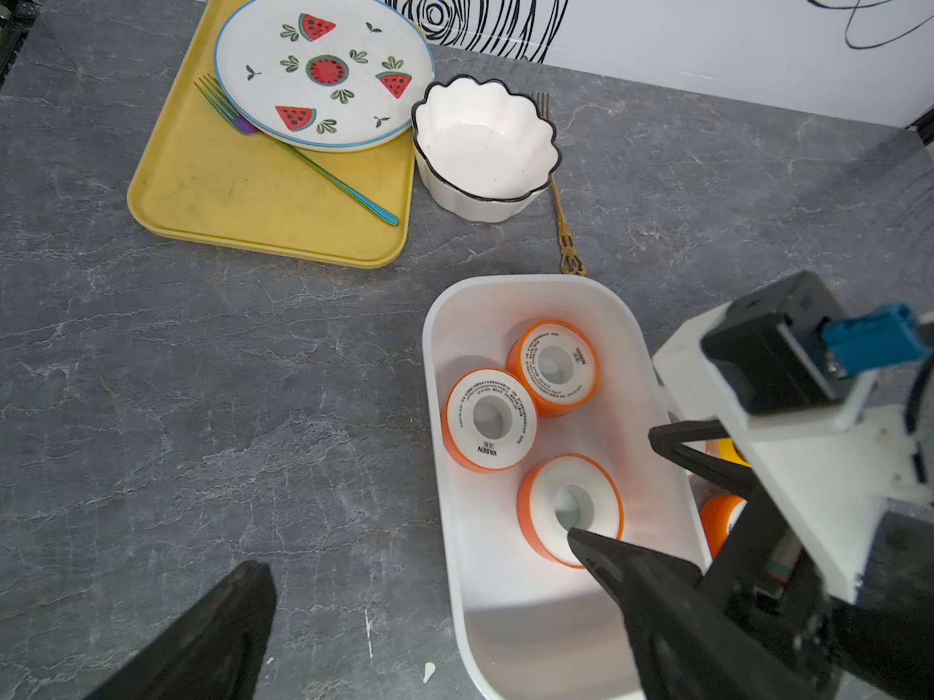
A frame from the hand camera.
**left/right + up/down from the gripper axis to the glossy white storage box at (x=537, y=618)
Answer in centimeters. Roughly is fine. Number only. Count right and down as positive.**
6, 19

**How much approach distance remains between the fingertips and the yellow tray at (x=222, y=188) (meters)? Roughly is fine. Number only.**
0.30

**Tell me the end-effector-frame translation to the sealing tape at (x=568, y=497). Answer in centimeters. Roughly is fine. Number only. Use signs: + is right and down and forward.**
9, 14, 16

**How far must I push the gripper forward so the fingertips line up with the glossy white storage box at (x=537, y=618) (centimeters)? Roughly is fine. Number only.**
10

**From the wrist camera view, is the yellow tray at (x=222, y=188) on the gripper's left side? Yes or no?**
Yes.

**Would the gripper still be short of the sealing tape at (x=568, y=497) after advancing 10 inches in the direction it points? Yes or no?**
No.

